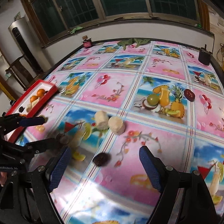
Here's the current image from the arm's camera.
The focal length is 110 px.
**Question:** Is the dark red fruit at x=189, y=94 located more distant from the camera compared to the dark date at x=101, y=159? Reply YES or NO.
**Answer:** YES

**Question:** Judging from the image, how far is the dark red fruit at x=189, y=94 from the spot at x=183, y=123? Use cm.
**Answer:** 7.5

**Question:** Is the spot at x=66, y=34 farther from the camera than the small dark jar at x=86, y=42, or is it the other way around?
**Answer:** spot at x=66, y=34

